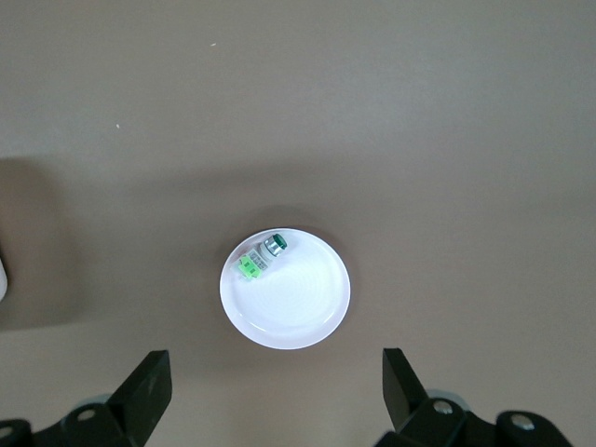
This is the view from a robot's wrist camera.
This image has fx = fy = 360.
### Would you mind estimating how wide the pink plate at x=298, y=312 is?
Somewhere near 7.3 inches.

